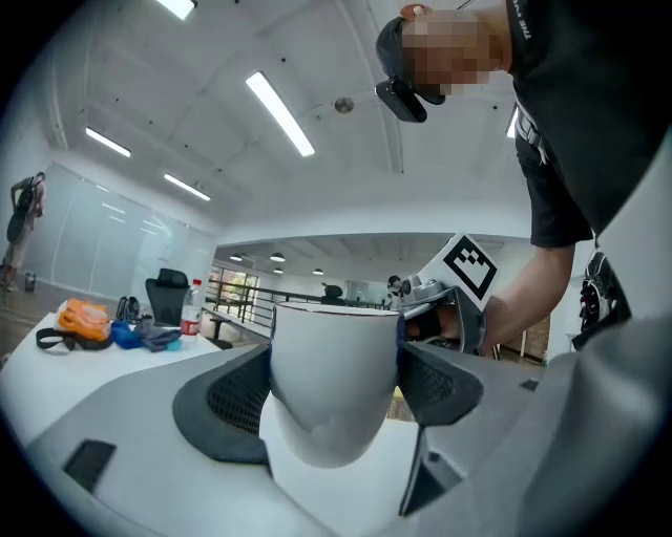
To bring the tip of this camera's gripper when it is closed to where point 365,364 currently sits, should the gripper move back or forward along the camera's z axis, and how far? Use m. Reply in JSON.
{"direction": "back", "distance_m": 0.049}

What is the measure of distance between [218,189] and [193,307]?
18.431ft

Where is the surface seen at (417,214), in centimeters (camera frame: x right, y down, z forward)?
(135.3, -94.8, 248.1)

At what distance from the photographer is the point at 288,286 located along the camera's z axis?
18.732 ft

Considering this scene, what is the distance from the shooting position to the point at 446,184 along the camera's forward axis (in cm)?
237.2

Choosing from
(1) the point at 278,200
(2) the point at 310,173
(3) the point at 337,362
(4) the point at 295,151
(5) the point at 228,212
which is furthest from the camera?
(5) the point at 228,212

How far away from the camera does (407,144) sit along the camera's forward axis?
7.406ft

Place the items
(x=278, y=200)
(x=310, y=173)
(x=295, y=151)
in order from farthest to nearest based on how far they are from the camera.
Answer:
(x=278, y=200) → (x=310, y=173) → (x=295, y=151)

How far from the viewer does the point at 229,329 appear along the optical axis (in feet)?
10.622

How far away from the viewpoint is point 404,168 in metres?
2.743

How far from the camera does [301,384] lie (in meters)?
0.061

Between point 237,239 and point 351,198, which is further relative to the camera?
point 237,239

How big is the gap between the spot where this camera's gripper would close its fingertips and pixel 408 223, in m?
2.799

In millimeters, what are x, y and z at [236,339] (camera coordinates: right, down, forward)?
(-2118, 1459, 2827)

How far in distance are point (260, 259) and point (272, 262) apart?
46.5 cm

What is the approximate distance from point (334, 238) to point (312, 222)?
2.045 feet

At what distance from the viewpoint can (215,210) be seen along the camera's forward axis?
15.159 feet

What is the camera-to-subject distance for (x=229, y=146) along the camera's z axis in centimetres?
268.8

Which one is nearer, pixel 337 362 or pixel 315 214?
pixel 337 362

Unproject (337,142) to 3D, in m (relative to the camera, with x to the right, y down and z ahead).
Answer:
(-0.017, -2.481, 2.595)

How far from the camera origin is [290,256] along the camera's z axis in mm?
5881

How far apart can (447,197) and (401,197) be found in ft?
2.723

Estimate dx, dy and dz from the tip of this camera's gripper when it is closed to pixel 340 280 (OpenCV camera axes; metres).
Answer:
(0.075, 0.346, 5.592)

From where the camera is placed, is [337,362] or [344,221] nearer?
[337,362]

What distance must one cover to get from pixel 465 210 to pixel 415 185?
1.021 metres

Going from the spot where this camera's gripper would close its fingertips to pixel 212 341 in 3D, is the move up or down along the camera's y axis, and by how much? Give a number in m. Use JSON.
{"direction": "down", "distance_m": 0.596}

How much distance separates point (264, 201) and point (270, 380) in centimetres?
505.9
